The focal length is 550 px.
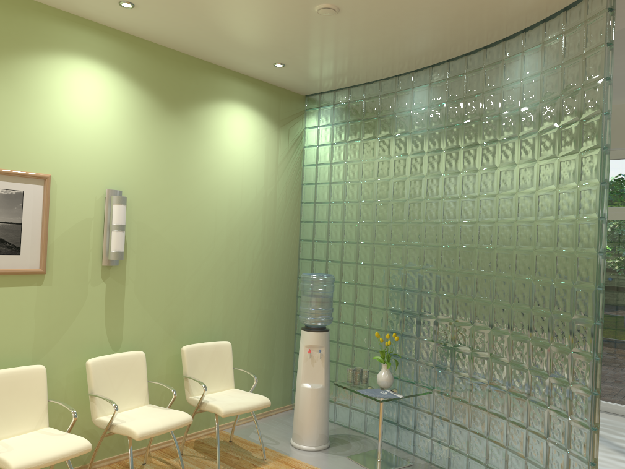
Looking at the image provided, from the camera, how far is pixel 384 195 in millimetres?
5103

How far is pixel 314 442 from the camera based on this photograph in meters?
4.70

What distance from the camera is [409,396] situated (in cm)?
433

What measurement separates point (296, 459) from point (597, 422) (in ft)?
7.76

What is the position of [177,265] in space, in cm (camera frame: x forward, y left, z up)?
(469, 115, -27)

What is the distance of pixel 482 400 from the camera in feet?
13.4

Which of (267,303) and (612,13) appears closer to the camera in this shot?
(612,13)

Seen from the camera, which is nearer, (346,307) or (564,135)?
(564,135)

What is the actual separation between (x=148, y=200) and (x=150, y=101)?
81 centimetres

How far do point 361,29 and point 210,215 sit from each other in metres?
2.07

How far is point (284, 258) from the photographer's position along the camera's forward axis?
5714 millimetres

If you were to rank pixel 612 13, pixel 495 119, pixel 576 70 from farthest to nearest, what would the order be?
pixel 495 119
pixel 576 70
pixel 612 13

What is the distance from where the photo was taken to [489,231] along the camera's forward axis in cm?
411

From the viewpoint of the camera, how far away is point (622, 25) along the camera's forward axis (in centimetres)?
372

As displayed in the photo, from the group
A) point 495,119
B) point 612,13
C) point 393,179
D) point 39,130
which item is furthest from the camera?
point 393,179

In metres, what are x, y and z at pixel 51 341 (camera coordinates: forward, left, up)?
(3.89, 1.85, -0.76)

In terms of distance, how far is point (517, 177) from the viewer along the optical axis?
3.87m

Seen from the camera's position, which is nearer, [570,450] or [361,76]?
[570,450]

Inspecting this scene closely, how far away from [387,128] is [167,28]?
2.12 meters

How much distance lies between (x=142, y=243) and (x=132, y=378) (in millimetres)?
1054

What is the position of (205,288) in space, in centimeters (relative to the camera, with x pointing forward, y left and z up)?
(492, 96, -48)

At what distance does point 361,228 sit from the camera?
530cm

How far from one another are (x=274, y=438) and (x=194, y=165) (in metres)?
2.55
